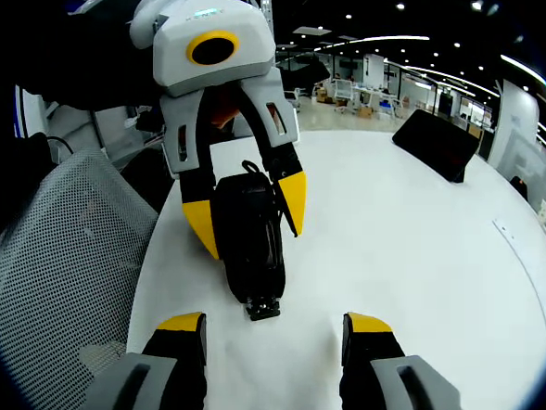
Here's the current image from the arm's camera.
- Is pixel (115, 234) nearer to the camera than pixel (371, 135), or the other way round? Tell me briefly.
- Pixel (115, 234), I think.
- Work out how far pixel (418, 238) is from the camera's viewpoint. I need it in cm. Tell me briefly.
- About 19.6 centimeters from the camera.
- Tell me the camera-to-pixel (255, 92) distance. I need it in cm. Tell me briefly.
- The camera is 12.5 centimeters from pixel (255, 92).
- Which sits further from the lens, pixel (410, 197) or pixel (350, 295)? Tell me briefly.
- Pixel (410, 197), I'd say.
